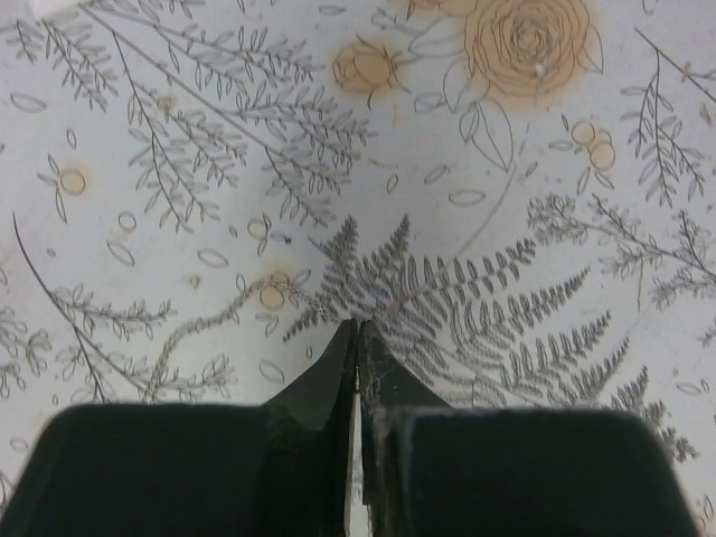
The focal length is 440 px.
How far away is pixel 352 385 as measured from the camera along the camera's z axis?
9.3cm

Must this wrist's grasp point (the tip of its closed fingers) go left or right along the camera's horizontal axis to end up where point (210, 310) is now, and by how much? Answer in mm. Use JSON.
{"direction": "left", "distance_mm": 52}

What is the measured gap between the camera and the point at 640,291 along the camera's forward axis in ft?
0.512

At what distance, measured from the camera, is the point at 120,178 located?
5.85 inches

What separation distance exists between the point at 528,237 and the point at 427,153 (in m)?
0.046

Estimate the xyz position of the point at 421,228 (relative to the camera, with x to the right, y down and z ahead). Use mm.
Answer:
(21, -16, 152)

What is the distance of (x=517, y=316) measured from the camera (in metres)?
0.156

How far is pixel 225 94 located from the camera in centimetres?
14.7

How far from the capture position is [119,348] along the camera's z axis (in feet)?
0.506

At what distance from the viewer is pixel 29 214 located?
0.149 meters

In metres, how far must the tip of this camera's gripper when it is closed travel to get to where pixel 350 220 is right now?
0.037

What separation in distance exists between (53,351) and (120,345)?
24mm

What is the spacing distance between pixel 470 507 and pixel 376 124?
0.137 m

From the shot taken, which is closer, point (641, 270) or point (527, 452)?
point (527, 452)

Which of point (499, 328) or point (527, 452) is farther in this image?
point (499, 328)

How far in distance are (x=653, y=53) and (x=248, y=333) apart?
170 mm

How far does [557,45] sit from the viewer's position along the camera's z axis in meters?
0.147

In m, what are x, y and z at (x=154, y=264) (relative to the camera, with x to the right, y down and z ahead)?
(-0.072, -0.003, 0.152)

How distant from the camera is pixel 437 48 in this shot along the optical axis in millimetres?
147

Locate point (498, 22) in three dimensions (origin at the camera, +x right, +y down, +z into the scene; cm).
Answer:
(4.6, -8.5, 14.6)

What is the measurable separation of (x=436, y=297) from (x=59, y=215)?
0.134m

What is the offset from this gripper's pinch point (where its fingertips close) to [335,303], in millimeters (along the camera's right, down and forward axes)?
(-9, -8, 5)

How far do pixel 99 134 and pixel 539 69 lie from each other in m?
0.151

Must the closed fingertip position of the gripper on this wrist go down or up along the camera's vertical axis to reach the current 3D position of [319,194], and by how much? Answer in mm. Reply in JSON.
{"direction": "up", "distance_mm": 46}
